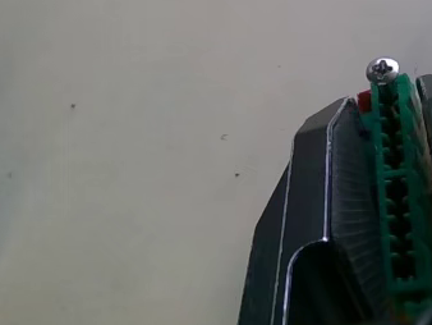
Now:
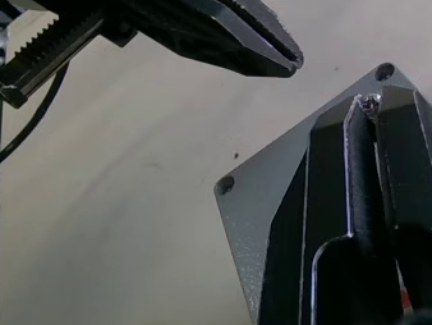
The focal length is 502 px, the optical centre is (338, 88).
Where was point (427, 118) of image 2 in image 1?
on the gripper
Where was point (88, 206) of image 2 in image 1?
out of view
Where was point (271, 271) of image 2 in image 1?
on the gripper
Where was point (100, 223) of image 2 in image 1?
out of view
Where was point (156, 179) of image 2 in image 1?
out of view
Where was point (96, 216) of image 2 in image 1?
out of view
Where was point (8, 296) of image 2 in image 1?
out of view
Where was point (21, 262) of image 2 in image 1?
out of view
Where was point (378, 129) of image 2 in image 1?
on the gripper
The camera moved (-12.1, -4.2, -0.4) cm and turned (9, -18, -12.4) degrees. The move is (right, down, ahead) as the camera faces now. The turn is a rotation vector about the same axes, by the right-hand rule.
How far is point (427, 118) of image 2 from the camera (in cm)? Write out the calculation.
Same point in image 1: it moves with the camera, so can't triangulate
Estimated depth ≈ 7.8 cm
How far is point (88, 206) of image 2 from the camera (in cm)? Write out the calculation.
Same point in image 1: out of view, so can't triangulate
Estimated depth ≈ 33.4 cm
